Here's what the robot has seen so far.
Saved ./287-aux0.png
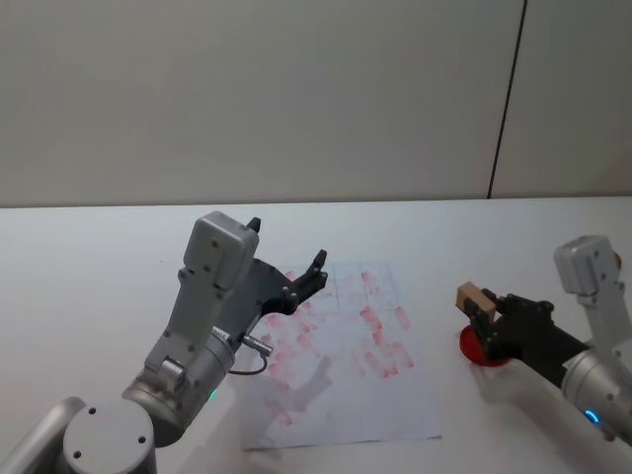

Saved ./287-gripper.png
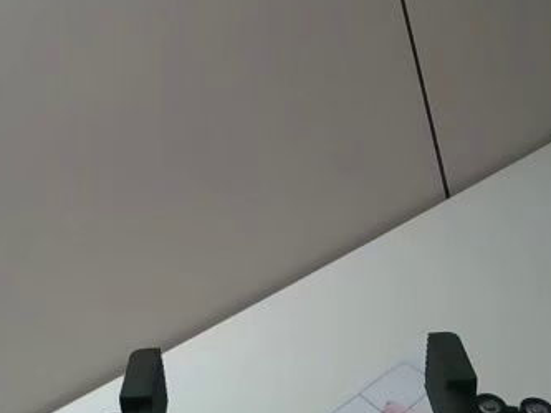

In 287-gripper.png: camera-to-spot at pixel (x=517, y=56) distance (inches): 24.0
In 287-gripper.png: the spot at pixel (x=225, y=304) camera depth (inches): 20.2
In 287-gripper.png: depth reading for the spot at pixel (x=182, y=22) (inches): 17.6
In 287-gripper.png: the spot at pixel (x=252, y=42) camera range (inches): 18.8
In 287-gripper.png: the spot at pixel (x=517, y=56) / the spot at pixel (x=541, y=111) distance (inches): 2.6
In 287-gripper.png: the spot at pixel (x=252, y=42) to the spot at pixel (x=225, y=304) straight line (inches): 7.9
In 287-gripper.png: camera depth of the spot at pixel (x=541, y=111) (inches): 25.3
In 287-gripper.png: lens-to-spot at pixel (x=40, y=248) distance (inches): 17.1
